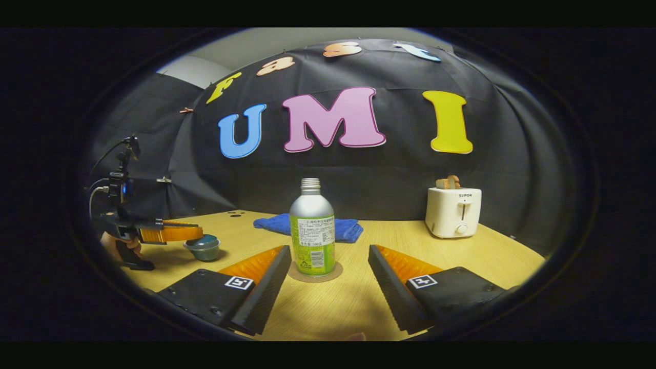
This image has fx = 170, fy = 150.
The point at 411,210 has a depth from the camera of 21.7 in.
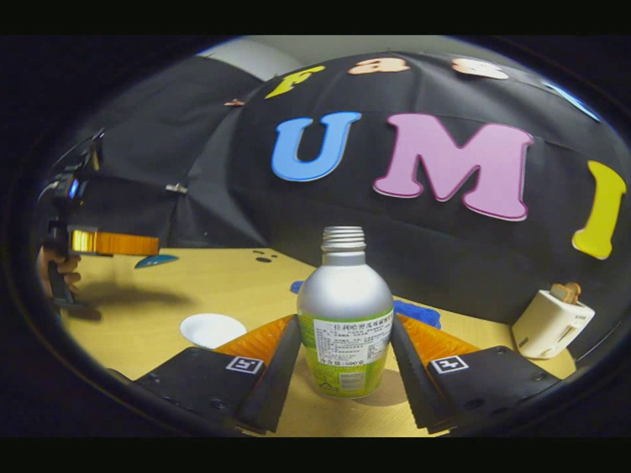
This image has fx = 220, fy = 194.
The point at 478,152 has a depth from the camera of 13.1 in.
